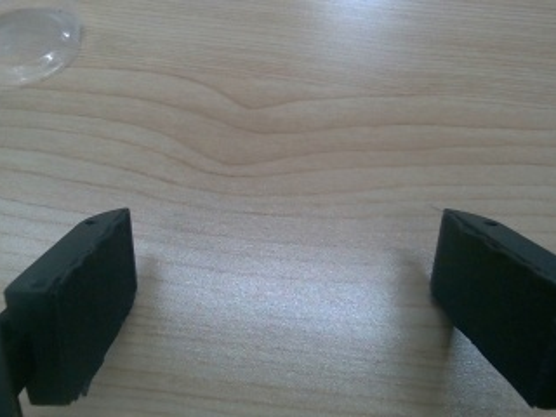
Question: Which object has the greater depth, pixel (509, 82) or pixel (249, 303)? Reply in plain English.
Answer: pixel (509, 82)

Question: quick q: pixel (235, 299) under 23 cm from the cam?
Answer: yes

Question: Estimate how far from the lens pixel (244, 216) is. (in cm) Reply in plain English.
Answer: The depth is 11.2 cm.

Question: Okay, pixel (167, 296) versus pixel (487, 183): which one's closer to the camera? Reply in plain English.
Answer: Pixel (167, 296) is the nearer one.

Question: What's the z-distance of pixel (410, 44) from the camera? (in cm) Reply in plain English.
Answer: I'd say 15.3 cm.

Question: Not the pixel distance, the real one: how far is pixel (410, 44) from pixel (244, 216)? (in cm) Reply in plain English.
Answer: Roughly 10.0 cm.

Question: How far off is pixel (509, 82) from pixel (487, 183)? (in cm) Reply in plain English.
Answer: It comes to 4.9 cm.

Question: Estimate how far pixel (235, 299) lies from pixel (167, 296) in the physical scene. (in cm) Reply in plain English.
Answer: About 1.8 cm.

